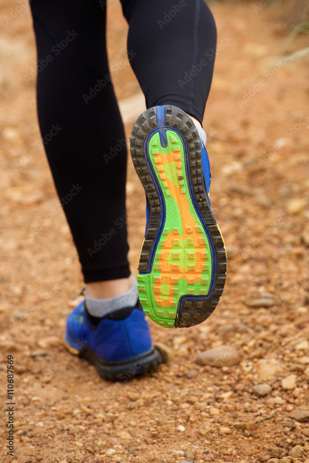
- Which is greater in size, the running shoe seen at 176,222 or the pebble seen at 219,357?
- the running shoe
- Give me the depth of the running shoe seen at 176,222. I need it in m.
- 0.754 m
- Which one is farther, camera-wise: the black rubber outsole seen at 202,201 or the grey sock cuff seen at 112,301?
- the grey sock cuff
